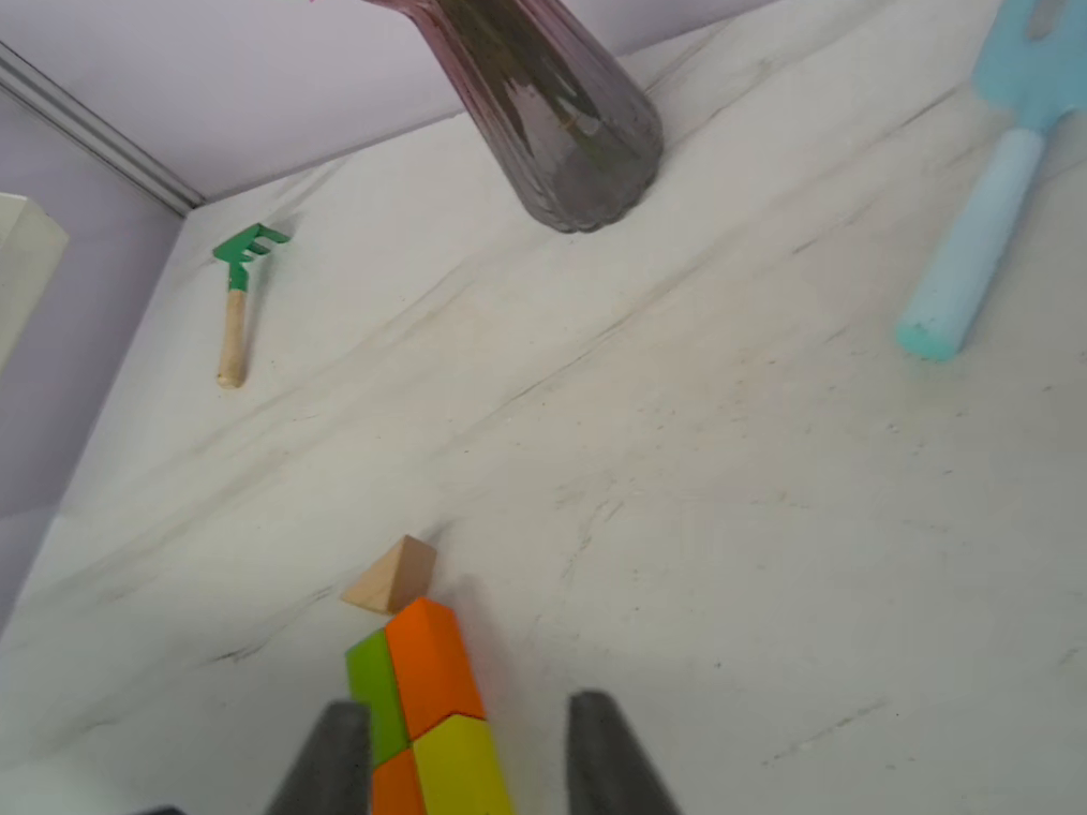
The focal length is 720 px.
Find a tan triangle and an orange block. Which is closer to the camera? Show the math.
Tan triangle: pixel (391, 583), depth ~ 40.9 cm
Orange block: pixel (434, 672), depth ~ 36.5 cm
Depths: 36.5 < 40.9
Closer to the camera: orange block
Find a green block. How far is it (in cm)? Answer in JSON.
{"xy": [370, 672], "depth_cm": 38.9}
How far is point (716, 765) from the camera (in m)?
0.300
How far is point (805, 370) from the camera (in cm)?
35.3
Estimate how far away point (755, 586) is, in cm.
32.3
